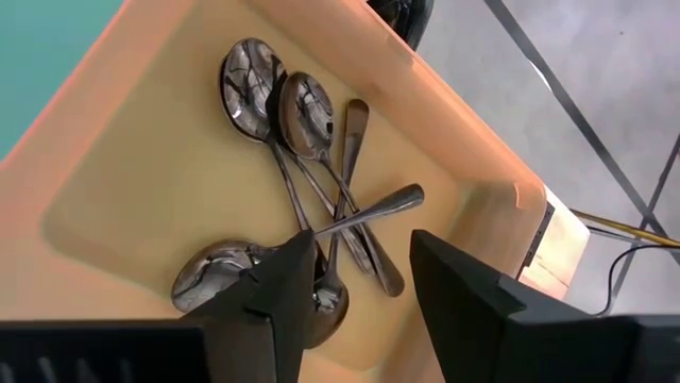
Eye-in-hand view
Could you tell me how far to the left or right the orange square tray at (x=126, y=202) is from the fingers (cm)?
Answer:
left by 12.4 cm
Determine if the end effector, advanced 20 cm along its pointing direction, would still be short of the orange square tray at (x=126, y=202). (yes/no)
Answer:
no
